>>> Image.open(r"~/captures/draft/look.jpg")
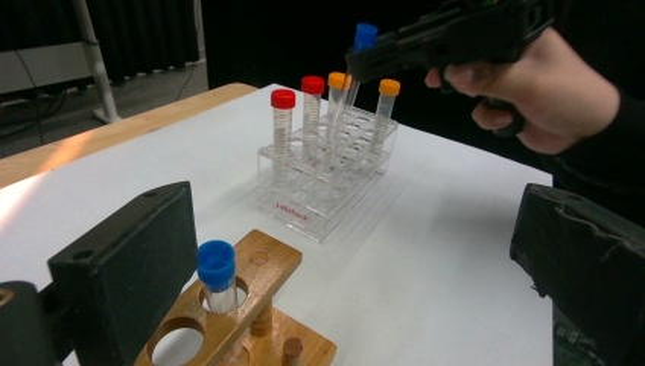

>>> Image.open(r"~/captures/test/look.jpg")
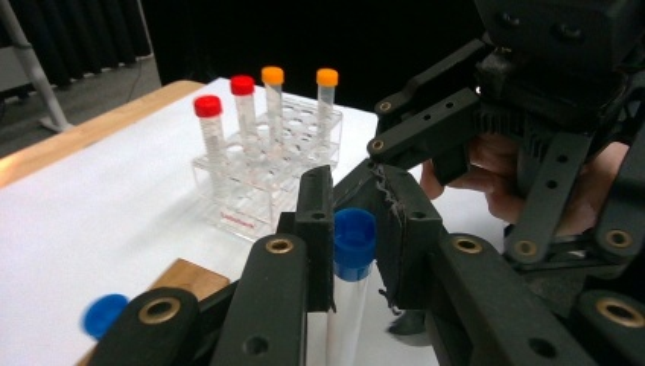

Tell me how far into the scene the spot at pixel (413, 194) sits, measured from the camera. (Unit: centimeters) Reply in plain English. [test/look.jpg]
It's 8.4 cm away.
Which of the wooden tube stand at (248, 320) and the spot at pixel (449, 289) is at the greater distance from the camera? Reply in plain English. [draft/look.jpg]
Probably the spot at pixel (449, 289).
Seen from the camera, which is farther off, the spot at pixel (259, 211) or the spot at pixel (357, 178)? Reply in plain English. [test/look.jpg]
The spot at pixel (259, 211), I'd say.
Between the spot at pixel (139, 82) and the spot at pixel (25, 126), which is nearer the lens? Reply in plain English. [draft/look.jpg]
The spot at pixel (25, 126), it seems.
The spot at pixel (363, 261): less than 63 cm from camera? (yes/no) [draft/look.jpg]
Yes
